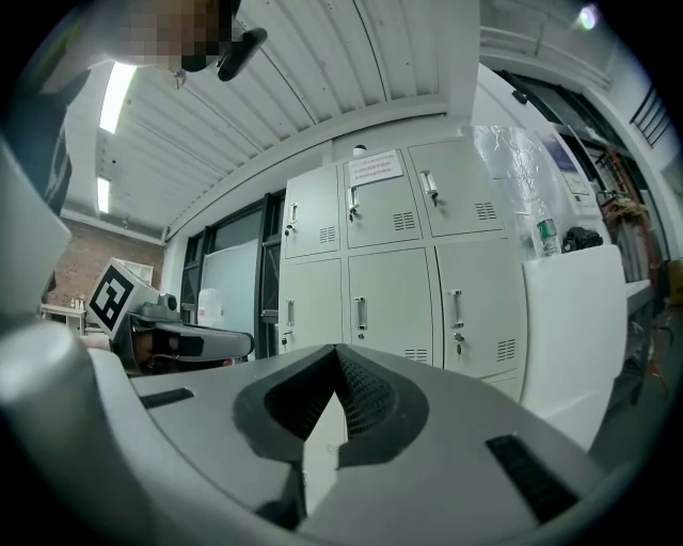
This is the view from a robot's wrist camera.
The spot at pixel column 434, row 175 and the spot at pixel column 434, row 374: which one is nearer to the camera?
=> spot at pixel column 434, row 374
The spot at pixel column 457, row 267 and the spot at pixel column 358, row 252: which one is nearer to the camera?
=> spot at pixel column 457, row 267
The spot at pixel column 397, row 249 and the spot at pixel column 240, row 145: which one is nearer to the camera?
=> spot at pixel column 397, row 249
distance from camera to the spot at pixel column 193, row 279 (cm)?
=> 254.1
